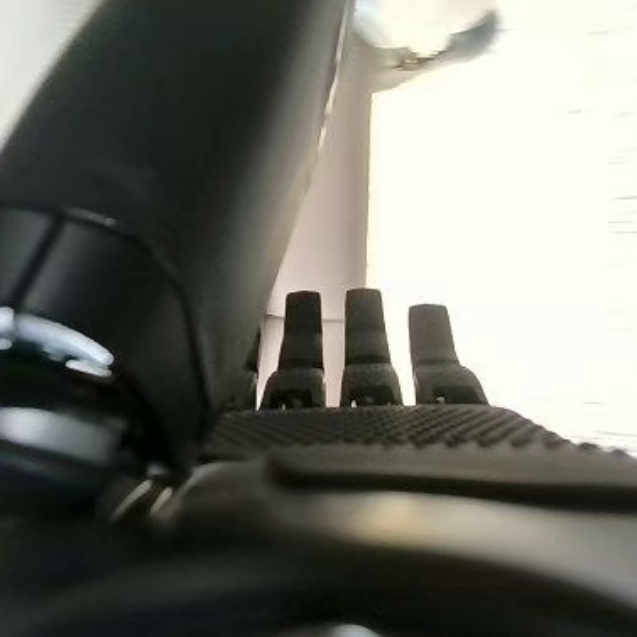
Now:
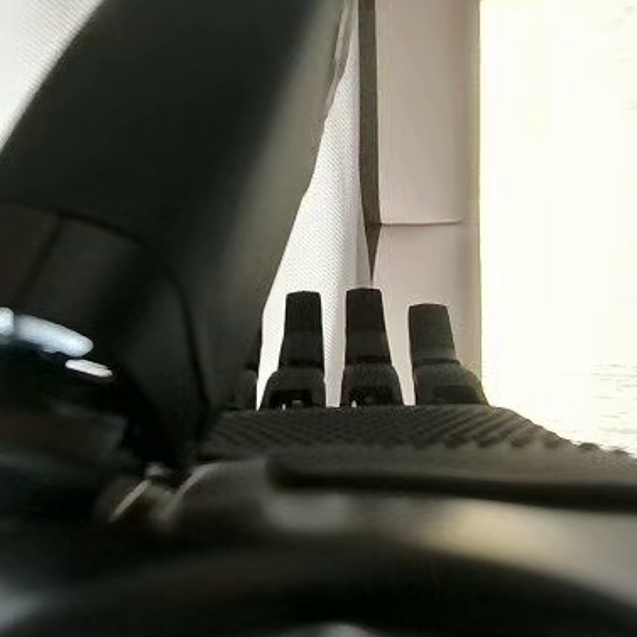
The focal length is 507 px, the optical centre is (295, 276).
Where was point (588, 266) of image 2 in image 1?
[469, 349]
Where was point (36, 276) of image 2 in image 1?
on the gripper
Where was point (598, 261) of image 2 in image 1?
[478, 345]
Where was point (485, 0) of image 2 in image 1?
[380, 96]
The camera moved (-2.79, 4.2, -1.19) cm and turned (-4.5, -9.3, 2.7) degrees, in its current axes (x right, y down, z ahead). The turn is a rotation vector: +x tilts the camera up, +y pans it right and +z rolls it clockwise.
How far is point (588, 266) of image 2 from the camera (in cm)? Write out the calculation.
Same point in image 1: (469, 349)
Lens distortion: small
Without the rotation = (469, 349) rotated by (4.5, 9.3, -2.7) degrees = (568, 302)
Shift in y = 302 - 266 = 36 px
Pixels from centre = 302 - 276 = 26 px
Depth = (focal length · move down - pixels from centre · move ahead) / shift = (507 · 4.2 - 26 · (-1.19)) / 36 = (2129.4 - (-30.94)) / 36 = 2160.34 / 36 = 60.0 cm
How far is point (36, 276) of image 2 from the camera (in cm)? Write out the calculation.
Same point in image 1: it moves with the camera, so can't triangulate
Estimated depth ≈ 5.0 cm
